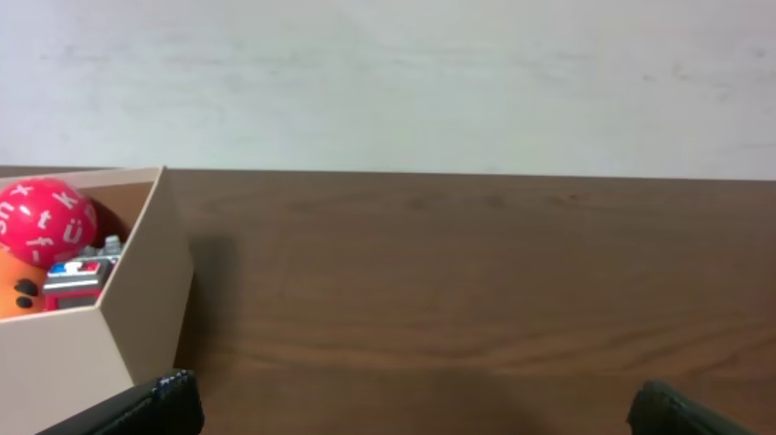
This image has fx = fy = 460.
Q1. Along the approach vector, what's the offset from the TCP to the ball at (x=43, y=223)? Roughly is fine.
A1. Ignoring sideways offset, the ball at (x=43, y=223) is ahead of the fingertips along the gripper's axis by 21 centimetres.

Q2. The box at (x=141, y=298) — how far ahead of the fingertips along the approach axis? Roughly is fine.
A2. The remaining forward travel before the fingers are even with the box at (x=141, y=298) is 16 centimetres.

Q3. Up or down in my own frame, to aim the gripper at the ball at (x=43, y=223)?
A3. To aim directly at the ball at (x=43, y=223), the end effector must shift, in its own frame, down.

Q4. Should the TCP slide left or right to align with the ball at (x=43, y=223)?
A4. Aligning the TCP with the ball at (x=43, y=223) requires a shift to the left.

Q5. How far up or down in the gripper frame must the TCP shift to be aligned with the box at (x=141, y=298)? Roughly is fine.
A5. The gripper's vertical error to the box at (x=141, y=298), expressed in its own frame, is 7 centimetres down.

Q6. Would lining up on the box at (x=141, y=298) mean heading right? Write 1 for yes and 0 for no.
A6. 0

